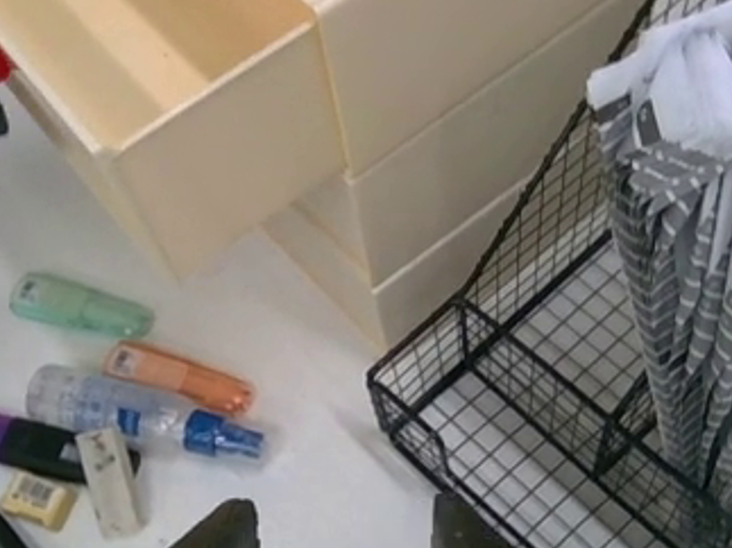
Laterally, the eraser seen at 41,501 lies away from the gripper tips by 6 in to the left.
Laterally, the blue cap seen at 214,438 lies away from the gripper tips by 3 in to the left.
